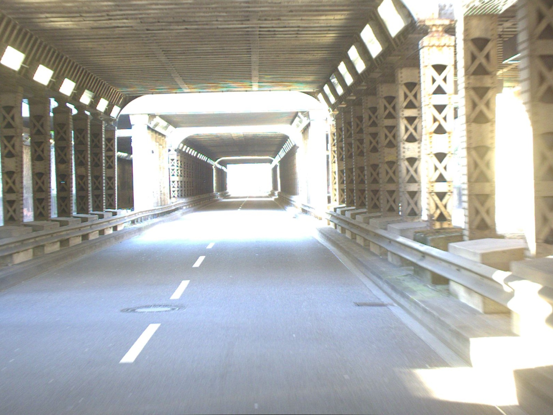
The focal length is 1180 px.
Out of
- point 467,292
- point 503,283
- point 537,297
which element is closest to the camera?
point 537,297

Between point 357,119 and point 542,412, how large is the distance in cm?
2673

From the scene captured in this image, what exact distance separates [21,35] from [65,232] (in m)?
5.24

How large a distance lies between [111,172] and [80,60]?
8.62 m

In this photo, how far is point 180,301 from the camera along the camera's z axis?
15.8 meters

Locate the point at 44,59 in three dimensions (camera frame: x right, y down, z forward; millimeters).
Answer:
(-5032, -3200, 25694)

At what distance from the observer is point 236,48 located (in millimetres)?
28514

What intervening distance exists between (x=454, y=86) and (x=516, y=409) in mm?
9950

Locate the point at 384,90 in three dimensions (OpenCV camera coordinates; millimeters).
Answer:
(2486, -2679, 27251)

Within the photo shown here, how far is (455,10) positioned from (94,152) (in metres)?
18.1

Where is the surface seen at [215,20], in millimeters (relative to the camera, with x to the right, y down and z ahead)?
(-1192, -3634, 23221)

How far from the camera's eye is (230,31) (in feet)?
81.7

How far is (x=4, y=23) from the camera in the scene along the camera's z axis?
21313 millimetres

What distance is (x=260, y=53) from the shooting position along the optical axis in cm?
2940

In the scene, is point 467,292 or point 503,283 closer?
point 503,283

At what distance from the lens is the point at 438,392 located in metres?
8.91

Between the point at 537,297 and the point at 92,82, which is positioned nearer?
the point at 537,297

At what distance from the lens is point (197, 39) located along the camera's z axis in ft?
87.0

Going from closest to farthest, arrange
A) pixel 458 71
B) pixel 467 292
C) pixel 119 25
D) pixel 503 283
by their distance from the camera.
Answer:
pixel 503 283 < pixel 467 292 < pixel 458 71 < pixel 119 25

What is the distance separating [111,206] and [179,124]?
22.1 m

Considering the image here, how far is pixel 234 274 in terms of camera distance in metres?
20.0

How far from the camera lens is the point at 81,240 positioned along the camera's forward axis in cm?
2847

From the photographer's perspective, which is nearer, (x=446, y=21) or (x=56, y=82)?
(x=446, y=21)
